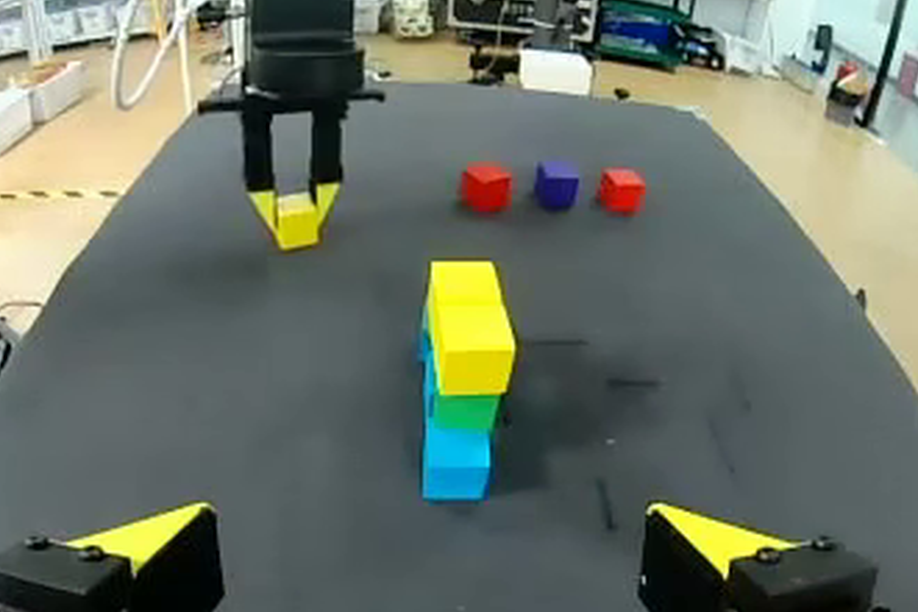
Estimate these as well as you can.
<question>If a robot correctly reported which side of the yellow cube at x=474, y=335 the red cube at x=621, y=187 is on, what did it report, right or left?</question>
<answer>Right.</answer>
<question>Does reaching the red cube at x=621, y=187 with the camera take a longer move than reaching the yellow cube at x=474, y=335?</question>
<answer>Yes.</answer>
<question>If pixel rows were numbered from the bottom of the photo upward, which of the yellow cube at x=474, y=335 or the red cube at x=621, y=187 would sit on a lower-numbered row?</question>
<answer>The yellow cube.</answer>
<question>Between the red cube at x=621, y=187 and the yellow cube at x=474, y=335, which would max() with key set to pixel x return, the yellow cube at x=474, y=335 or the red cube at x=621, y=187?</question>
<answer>The red cube.</answer>
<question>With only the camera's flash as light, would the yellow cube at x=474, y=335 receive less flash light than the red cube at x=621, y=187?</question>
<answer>No.</answer>
